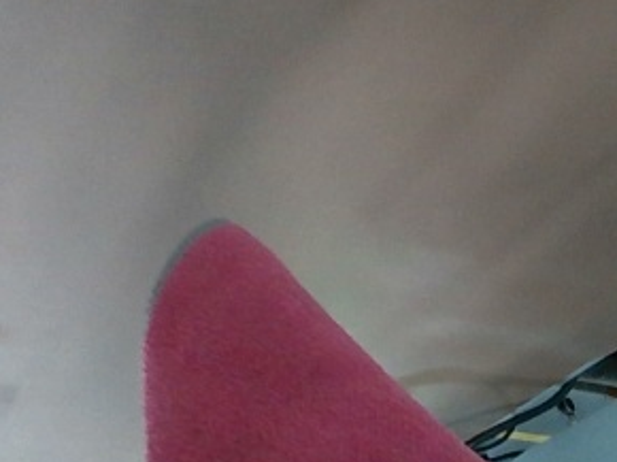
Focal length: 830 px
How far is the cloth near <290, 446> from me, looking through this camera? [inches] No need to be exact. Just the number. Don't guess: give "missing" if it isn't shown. 8
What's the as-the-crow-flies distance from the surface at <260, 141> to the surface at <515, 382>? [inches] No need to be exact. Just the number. 20
